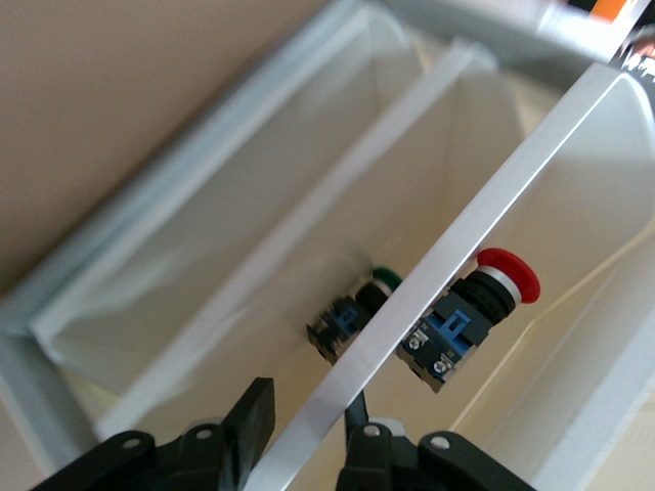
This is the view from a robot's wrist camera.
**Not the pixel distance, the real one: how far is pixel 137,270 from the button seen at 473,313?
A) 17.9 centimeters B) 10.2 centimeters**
A)

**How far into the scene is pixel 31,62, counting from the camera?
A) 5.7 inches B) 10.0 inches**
A)

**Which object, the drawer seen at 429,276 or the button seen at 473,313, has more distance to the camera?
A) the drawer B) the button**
B)

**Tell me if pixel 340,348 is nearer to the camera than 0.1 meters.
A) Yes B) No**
B)

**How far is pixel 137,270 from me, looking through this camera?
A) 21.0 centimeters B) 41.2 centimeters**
A)

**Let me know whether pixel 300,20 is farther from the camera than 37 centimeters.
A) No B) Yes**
A)

